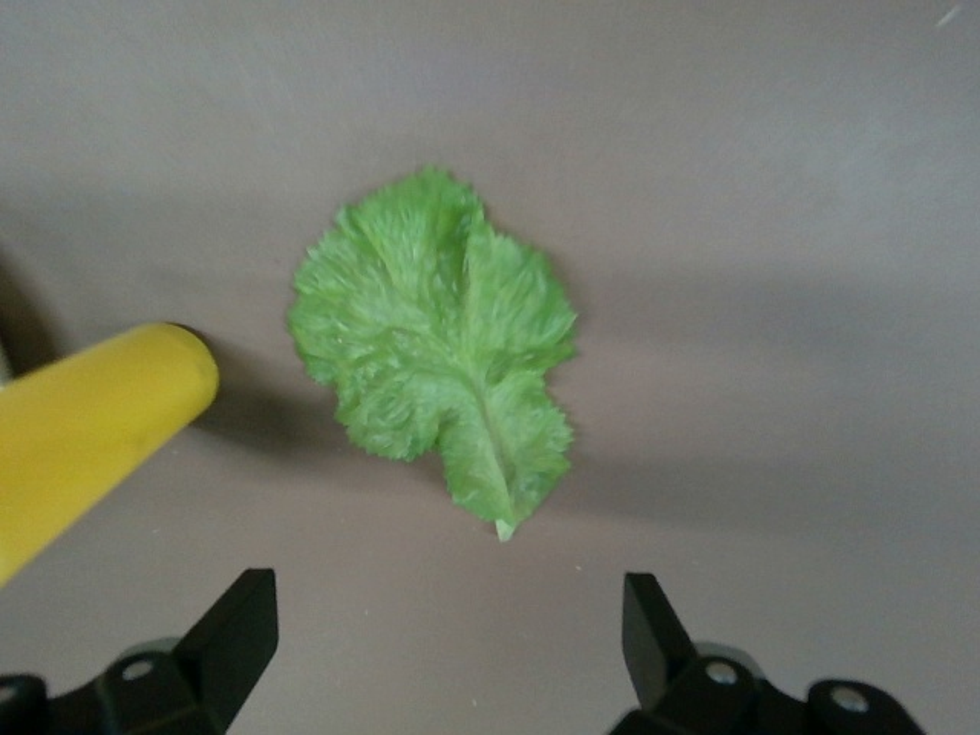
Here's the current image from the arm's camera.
To center the lettuce leaf at <434, 320> on the tool axis, the gripper moves 1.4 cm left and 7.0 cm up.
The along-axis distance from the fingertips to the lettuce leaf at <434, 320> works out to 9.7 cm.
